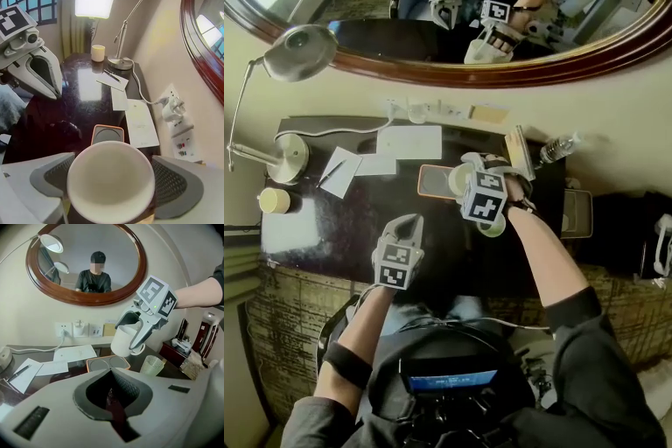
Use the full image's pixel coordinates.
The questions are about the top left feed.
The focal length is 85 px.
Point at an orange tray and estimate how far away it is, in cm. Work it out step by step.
Pixel: (108, 133)
Opposite edges: (92, 134), (124, 134)
Apparent size = 124 - 92 = 32 px
Physical size: about 9.8 cm
Depth = focal length * physical size / apparent size = 85 * 9.8 / 32 = 26.0 cm
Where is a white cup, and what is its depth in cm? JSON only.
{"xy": [110, 181], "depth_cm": 9.0}
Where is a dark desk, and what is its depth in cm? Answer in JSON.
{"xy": [60, 107], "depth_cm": 29.5}
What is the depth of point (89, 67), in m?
0.471
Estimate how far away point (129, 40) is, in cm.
81.1
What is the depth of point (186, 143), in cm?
18.6
